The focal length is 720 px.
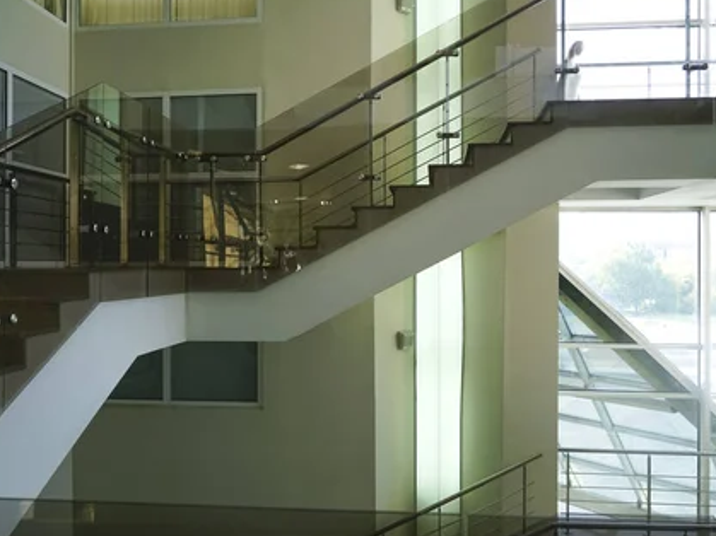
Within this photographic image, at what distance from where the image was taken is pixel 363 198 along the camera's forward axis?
15.4 ft

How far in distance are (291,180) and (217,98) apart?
1.98 m

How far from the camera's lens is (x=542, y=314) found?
615 centimetres

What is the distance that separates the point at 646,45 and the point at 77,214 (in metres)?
3.61

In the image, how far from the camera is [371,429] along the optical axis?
6144mm

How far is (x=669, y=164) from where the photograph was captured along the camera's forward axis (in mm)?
4343

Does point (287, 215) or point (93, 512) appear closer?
point (93, 512)

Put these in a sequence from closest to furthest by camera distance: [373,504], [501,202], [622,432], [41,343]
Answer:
1. [41,343]
2. [501,202]
3. [373,504]
4. [622,432]

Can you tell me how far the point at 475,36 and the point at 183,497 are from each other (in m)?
4.52

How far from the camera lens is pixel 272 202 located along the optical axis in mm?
4838

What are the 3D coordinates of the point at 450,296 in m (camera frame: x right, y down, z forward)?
(0.88, 0.27, 6.81)

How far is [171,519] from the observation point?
355 cm

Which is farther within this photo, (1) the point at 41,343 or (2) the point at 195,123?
(2) the point at 195,123

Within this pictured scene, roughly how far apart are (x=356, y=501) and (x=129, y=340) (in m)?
2.93

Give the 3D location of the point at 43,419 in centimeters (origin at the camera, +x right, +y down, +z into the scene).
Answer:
(-139, 67, 321)

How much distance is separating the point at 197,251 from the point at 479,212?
188cm

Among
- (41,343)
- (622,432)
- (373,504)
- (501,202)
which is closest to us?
(41,343)

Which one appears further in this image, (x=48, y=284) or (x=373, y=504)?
(x=373, y=504)

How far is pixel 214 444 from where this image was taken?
6271 millimetres

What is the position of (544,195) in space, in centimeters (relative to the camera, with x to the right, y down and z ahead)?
(117, -45, 444)

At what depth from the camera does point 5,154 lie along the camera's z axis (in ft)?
11.1

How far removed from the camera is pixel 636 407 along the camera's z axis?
7.95 metres

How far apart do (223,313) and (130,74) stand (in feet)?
9.51
